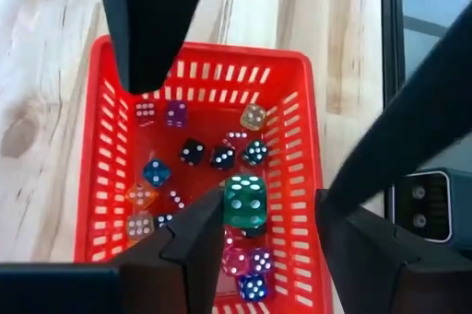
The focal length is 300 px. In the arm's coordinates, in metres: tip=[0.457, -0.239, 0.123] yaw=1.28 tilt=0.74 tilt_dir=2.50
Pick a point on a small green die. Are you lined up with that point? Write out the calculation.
Small green die: pixel (244, 194)
Where the gripper would land if lowered vertically: (269, 202)
Gap right in the picture ≈ -0.013 m
Gap up in the picture ≈ 0.000 m
Picture right, in the arm's axes = (cos(yaw), sin(yaw)) = (cos(1.28), sin(1.28)) = (0.287, 0.958)
Picture up, in the arm's axes = (-sin(yaw), cos(yaw)) = (-0.958, 0.287)
Move = gap right × picture right + gap up × picture up = -0.013 × (0.287, 0.958) + 0.000 × (-0.958, 0.287) = (-0.004, -0.012) m
Goal = tip + move = (0.457, -0.239) + (-0.004, -0.012) = (0.453, -0.251) m
Distance to move = √((-0.004)² + (-0.012)²) = 0.013 m
Lined up (within 0.02 m)? 0.013 < 0.02, so yes
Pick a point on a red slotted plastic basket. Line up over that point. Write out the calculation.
Red slotted plastic basket: pixel (224, 77)
Where the gripper would land if lowered vertically: (269, 202)
Gap right in the picture ≈ -0.007 m
Gap up in the picture ≈ 0.082 m
Picture right, in the arm's axes = (cos(yaw), sin(yaw)) = (cos(1.28), sin(1.28)) = (0.287, 0.958)
Picture up, in the arm's axes = (-sin(yaw), cos(yaw)) = (-0.958, 0.287)
Move = gap right × picture right + gap up × picture up = -0.007 × (0.287, 0.958) + 0.082 × (-0.958, 0.287) = (-0.081, 0.017) m
Goal = tip + move = (0.457, -0.239) + (-0.081, 0.017) = (0.376, -0.222) m
Distance to move = √((-0.081)² + 0.017²) = 0.083 m
Lined up before moving (within 0.02 m)? 0.083 ≥ 0.02, so no
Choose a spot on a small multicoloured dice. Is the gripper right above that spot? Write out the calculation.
Small multicoloured dice: pixel (177, 106)
Where the gripper would land if lowered vertically: (269, 202)
Gap right in the picture ≈ -0.032 m
Gap up in the picture ≈ 0.071 m
Picture right, in the arm's axes = (cos(yaw), sin(yaw)) = (cos(1.28), sin(1.28)) = (0.287, 0.958)
Picture up, in the arm's axes = (-sin(yaw), cos(yaw)) = (-0.958, 0.287)
Move = gap right × picture right + gap up × picture up = -0.032 × (0.287, 0.958) + 0.071 × (-0.958, 0.287) = (-0.077, -0.010) m
Goal = tip + move = (0.457, -0.239) + (-0.077, -0.010) = (0.380, -0.249) m
Distance to move = √((-0.077)² + (-0.010)²) = 0.078 m
Lined up (within 0.02 m)? 0.078 ≥ 0.02, so no
